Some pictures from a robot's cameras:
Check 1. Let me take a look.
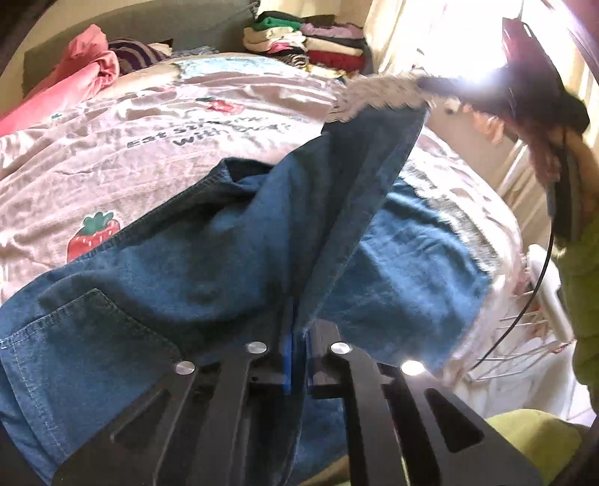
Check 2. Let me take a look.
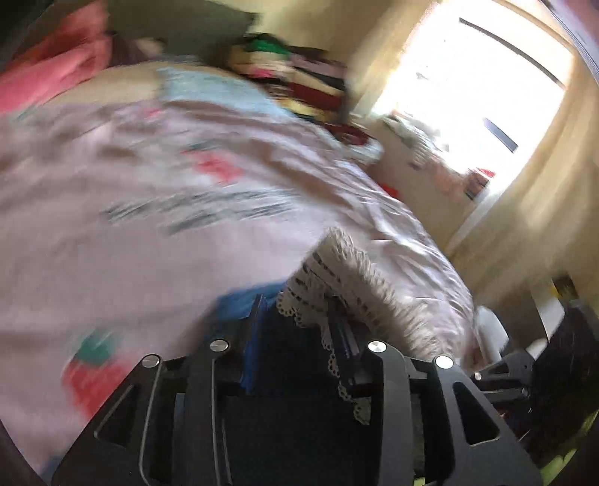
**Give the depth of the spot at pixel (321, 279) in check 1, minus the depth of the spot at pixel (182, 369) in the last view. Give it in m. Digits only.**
0.037

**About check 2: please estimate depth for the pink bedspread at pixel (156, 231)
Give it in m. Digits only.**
0.177

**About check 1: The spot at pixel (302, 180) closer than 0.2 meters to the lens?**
yes

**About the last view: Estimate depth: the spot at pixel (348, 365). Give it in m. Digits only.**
0.073

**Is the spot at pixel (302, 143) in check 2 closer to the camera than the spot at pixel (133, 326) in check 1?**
no

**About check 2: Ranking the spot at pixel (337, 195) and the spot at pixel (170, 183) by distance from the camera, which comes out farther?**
spot at pixel (337, 195)

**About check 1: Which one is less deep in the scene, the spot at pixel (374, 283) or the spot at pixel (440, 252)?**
spot at pixel (374, 283)

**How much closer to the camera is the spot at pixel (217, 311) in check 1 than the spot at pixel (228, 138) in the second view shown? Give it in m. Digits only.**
0.252

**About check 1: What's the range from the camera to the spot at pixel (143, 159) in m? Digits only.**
0.192

